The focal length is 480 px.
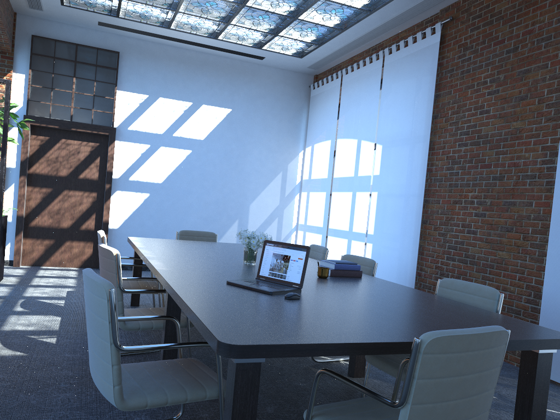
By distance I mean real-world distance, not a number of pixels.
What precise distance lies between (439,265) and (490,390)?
4003 millimetres

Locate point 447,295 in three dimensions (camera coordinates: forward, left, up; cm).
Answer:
(344, -119, -47)

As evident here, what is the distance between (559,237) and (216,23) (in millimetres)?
5585

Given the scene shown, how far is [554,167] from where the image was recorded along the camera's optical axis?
4456 millimetres

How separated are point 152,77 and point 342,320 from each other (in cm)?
735

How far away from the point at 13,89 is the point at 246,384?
770 centimetres

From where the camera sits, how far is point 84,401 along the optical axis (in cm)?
302

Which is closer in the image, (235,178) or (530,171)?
(530,171)

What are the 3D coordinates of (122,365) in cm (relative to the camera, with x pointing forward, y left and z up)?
(257, 84, -72)

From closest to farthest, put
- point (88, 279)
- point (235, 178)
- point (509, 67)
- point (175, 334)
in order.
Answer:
point (88, 279)
point (175, 334)
point (509, 67)
point (235, 178)

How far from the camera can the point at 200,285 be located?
2.86 m

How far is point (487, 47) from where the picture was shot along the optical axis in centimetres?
533

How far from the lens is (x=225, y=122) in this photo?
8.98 metres

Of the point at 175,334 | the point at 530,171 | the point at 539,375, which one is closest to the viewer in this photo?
the point at 539,375

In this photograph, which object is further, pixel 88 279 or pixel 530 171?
pixel 530 171

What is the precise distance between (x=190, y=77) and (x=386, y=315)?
7.29 meters

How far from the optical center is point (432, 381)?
1.72 m

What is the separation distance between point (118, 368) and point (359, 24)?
6.16m

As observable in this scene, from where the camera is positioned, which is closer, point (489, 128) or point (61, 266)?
point (489, 128)

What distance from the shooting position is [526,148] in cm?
475

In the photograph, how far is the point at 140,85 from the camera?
330 inches

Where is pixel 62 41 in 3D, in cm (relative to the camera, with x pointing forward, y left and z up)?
(783, 352, 304)

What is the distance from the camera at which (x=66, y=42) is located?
7.85 meters
